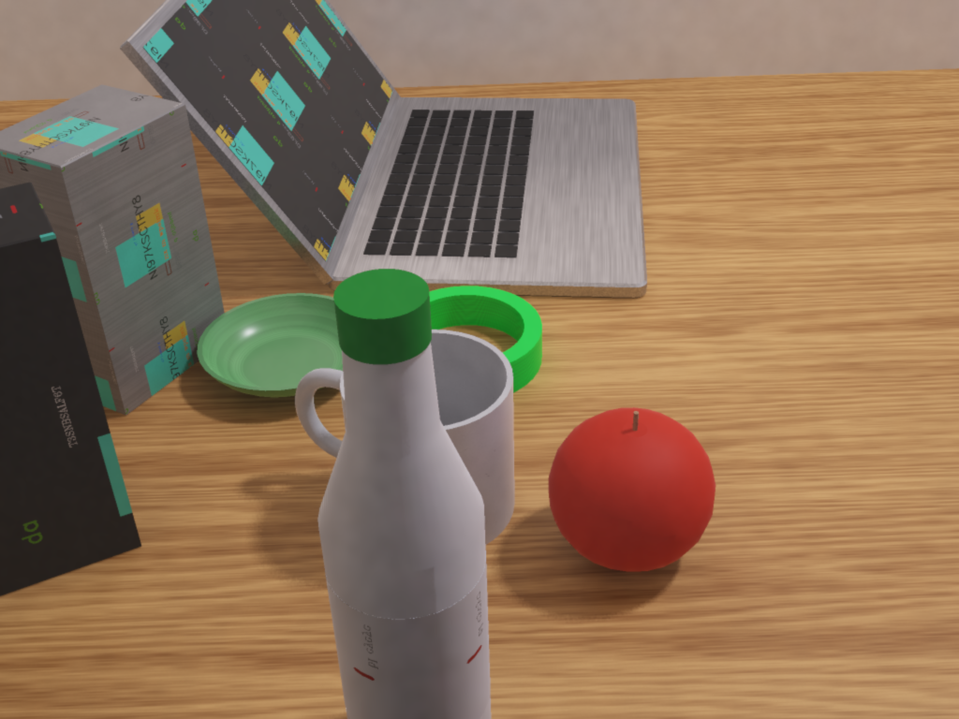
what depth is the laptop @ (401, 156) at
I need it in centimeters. 94.4 cm
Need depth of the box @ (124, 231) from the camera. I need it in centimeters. 63.9 cm
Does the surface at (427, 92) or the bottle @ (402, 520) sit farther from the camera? The surface at (427, 92)
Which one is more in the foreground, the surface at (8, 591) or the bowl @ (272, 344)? The surface at (8, 591)
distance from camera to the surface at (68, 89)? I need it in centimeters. 109.9 cm
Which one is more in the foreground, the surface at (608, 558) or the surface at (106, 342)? The surface at (608, 558)
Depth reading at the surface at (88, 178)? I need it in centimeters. 60.6 cm
